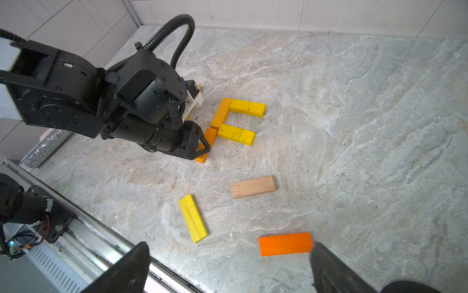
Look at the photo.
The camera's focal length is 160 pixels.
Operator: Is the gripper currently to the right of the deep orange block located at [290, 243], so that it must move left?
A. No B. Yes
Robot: A. No
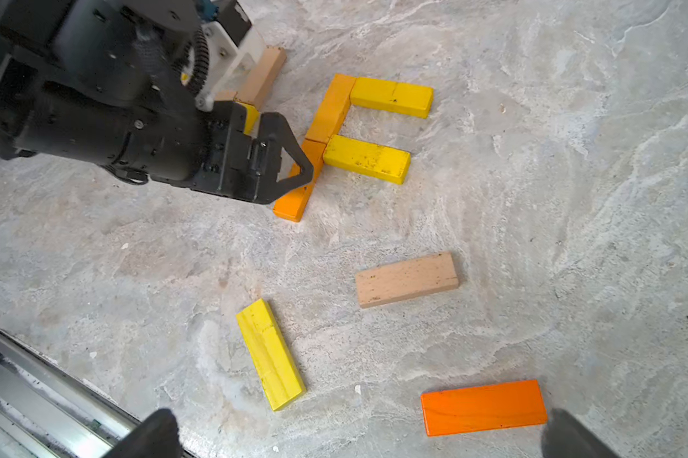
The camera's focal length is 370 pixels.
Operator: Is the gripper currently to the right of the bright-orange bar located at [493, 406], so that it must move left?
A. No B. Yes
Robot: A. No
